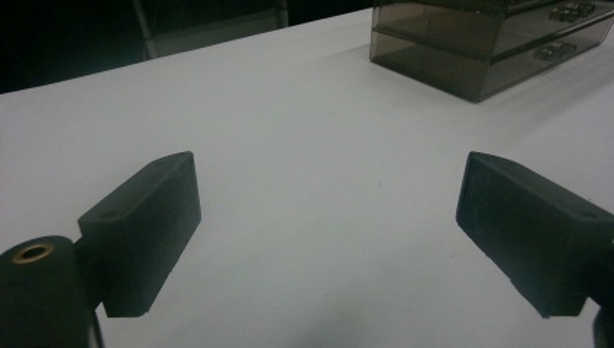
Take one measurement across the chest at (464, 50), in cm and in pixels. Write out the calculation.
Real size ~ 24.2 cm
Endpoints: (369, 50), (588, 50)
Apparent size = 588 - 369 = 219 px
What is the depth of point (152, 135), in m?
0.245
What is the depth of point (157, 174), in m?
0.082
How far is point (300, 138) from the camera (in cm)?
23.3
